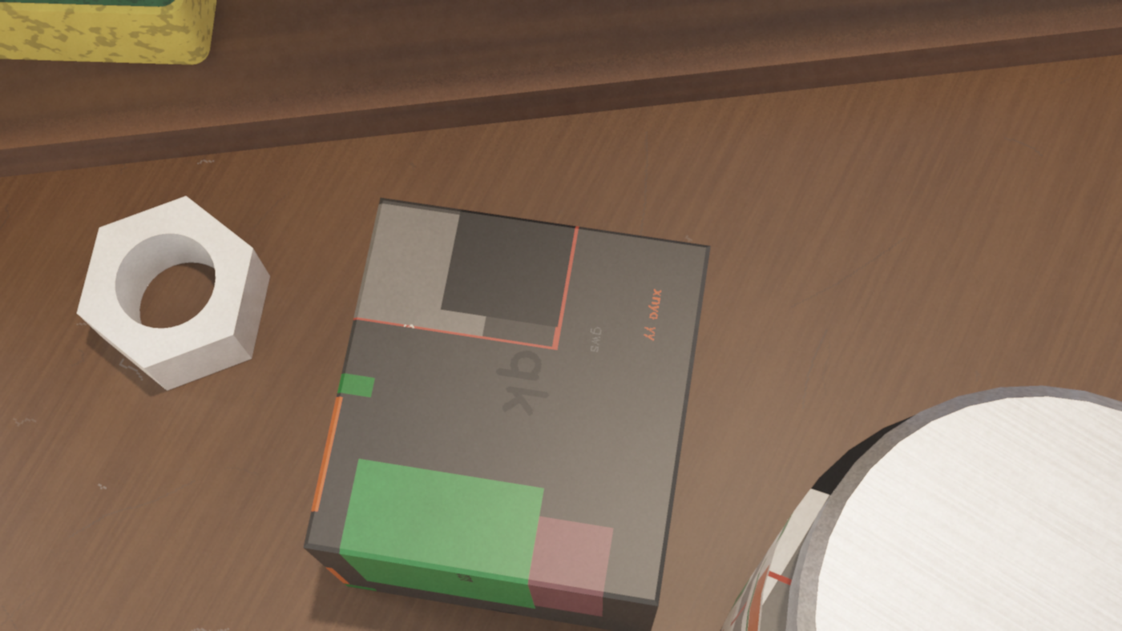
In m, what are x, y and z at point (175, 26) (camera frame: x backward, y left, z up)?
(-0.302, 0.078, 0.059)

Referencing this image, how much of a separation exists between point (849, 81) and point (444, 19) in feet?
0.294

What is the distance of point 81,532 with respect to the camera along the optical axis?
302 millimetres

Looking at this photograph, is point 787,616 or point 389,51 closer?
point 787,616

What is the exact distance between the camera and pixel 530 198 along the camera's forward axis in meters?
0.323

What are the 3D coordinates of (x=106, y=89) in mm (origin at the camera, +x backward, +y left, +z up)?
(-319, 97, 48)

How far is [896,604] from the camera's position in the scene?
179 mm

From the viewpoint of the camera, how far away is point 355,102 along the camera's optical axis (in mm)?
316

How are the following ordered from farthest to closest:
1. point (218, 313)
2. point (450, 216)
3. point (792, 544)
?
point (218, 313) > point (450, 216) > point (792, 544)

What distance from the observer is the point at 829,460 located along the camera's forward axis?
11.94 inches

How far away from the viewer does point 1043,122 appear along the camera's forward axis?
325 millimetres

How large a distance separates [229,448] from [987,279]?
0.162 m

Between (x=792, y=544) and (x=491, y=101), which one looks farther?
(x=491, y=101)

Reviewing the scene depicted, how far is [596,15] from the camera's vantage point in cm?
32.1

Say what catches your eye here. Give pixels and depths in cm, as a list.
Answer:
- nut [150, 255]: 31.0 cm

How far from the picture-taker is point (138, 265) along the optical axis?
12.19 inches

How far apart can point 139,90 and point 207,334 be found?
0.059 meters

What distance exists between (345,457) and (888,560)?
0.352 ft
